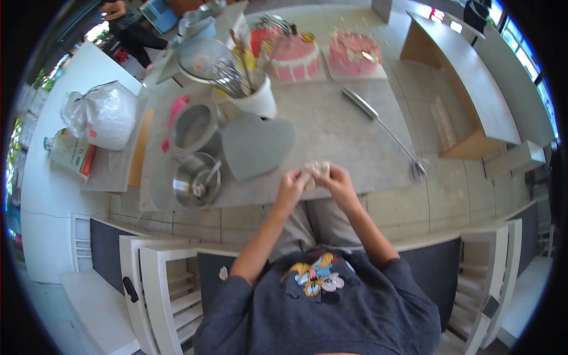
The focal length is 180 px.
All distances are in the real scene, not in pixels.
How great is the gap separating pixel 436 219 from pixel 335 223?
2.698 ft

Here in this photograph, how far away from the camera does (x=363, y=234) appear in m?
0.351

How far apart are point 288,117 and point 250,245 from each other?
370 mm

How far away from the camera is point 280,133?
40.6 centimetres

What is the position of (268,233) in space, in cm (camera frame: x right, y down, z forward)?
(-3.3, 10.1, 36.4)

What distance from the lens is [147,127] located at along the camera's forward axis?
2.133ft

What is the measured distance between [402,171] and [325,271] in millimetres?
345

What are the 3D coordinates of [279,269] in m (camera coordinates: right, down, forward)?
(-0.010, 0.189, 0.367)

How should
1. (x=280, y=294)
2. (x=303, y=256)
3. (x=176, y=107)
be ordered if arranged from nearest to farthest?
(x=280, y=294)
(x=303, y=256)
(x=176, y=107)

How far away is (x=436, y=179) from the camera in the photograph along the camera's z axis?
0.803 meters

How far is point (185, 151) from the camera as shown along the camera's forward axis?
484 millimetres

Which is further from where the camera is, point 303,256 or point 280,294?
point 303,256

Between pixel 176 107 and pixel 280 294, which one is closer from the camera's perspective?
pixel 280 294

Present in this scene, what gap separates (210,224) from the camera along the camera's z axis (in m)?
1.010

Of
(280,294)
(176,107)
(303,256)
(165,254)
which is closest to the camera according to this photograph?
(280,294)

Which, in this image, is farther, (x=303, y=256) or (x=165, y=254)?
(x=165, y=254)

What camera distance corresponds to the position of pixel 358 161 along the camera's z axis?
0.453 meters

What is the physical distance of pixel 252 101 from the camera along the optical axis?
1.342 feet

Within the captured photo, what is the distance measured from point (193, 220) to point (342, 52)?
1.155m

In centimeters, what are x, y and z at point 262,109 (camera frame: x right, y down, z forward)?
(-5.6, -19.1, 43.9)

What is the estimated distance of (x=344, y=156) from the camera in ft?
1.518

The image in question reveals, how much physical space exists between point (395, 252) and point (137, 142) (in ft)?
3.535

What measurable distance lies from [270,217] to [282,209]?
3.1 centimetres
